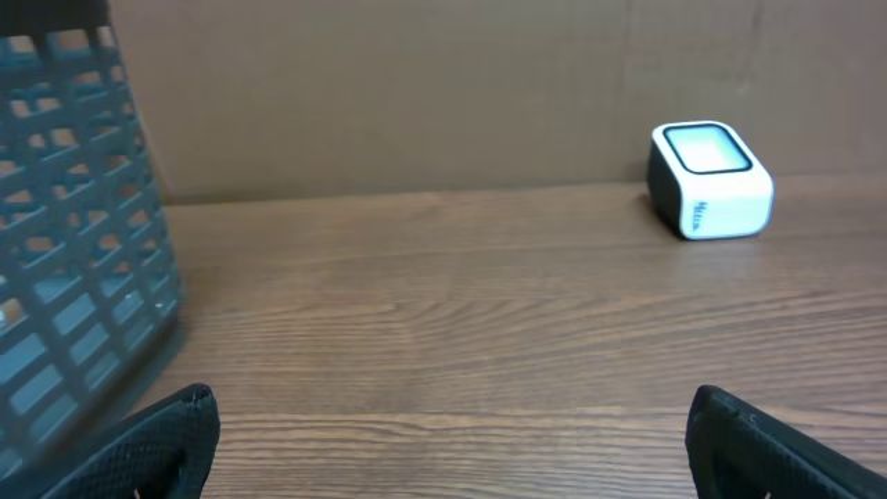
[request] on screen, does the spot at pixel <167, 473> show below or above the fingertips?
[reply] The spot at pixel <167, 473> appears below the fingertips in the 2D image.
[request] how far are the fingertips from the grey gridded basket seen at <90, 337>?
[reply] 281 millimeters in a straight line.
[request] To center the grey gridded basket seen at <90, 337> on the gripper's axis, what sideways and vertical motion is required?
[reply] Move 217 millimeters to the left and 96 millimeters down.
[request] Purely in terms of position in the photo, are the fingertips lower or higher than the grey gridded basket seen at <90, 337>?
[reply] The fingertips are lower in the photo.
